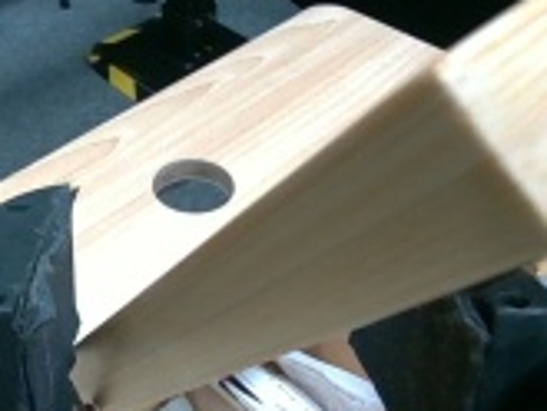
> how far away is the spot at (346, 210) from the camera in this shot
In this image, the depth of the spot at (346, 210) is roughly 0.057 m.
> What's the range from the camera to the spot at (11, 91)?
From where the picture was taken, the spot at (11, 91) is about 1.593 m away.
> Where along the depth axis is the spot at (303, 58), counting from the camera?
Measured from the camera, the spot at (303, 58) is 0.561 m away.
